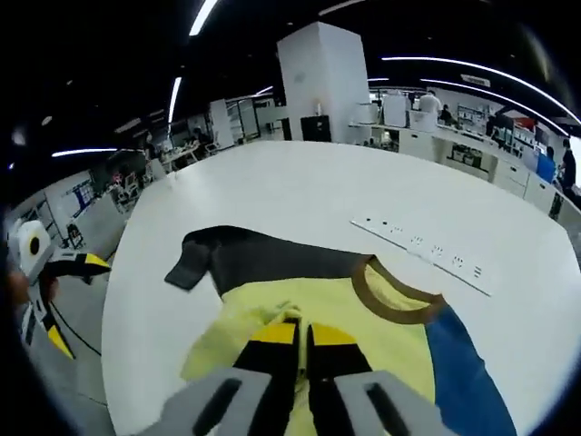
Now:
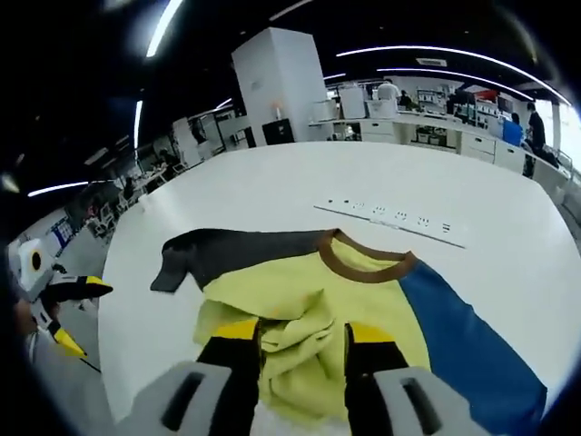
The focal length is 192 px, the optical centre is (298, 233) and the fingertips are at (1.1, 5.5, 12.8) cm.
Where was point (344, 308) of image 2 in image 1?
[366, 344]
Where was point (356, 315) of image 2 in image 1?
[376, 354]
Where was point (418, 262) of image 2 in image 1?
[447, 307]
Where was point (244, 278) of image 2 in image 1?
[269, 291]
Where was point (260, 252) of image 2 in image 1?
[291, 266]
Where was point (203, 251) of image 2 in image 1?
[228, 252]
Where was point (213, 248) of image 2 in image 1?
[239, 251]
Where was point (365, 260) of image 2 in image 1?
[395, 295]
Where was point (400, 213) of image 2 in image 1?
[437, 248]
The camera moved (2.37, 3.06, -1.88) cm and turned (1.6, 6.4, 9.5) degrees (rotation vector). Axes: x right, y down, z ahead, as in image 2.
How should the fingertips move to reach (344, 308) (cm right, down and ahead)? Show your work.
Match in image 1: (366, 344)
Lens distortion: too large to triangulate
Estimated depth: about 19.3 cm
Right of the camera: about 5.0 cm
Down from the camera: about 8.1 cm
Offset = (right, down, depth) - fingertips = (5.0, 8.1, 19.3) - (1.1, 5.5, 12.8) = (3.9, 2.6, 6.5) cm
Would closing now pinch that exact spot? no
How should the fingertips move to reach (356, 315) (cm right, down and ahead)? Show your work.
Match in image 1: (376, 354)
Lens distortion: too large to triangulate
Estimated depth: about 18.1 cm
Right of the camera: about 6.0 cm
Down from the camera: about 8.6 cm
Offset = (right, down, depth) - fingertips = (6.0, 8.6, 18.1) - (1.1, 5.5, 12.8) = (4.9, 3.1, 5.3) cm
Would closing now pinch that exact spot? no
